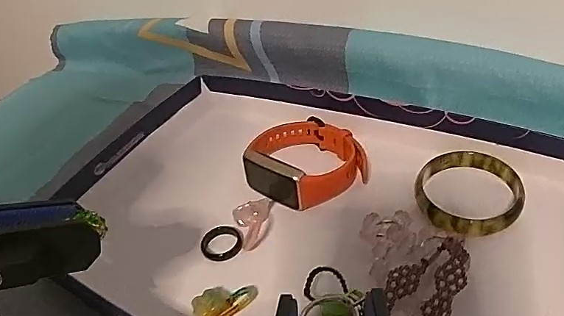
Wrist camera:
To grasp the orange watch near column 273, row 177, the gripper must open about 7 centimeters.
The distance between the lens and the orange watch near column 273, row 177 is 24 centimeters.
